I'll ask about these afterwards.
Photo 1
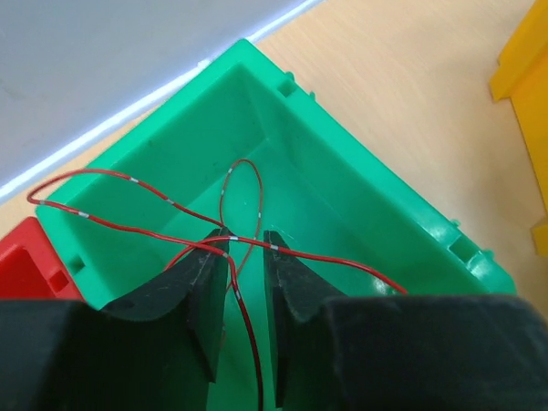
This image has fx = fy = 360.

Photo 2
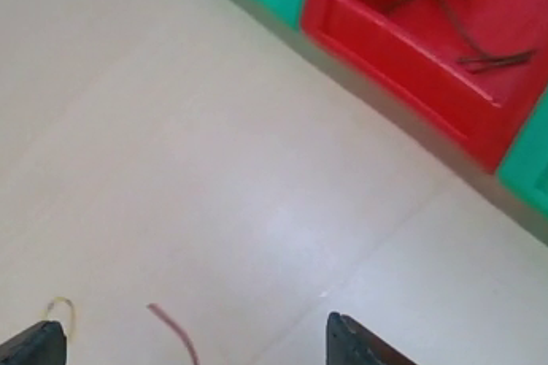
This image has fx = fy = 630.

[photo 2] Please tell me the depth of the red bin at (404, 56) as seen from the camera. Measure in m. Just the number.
0.263

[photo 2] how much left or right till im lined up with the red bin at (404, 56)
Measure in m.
0.085 to the right

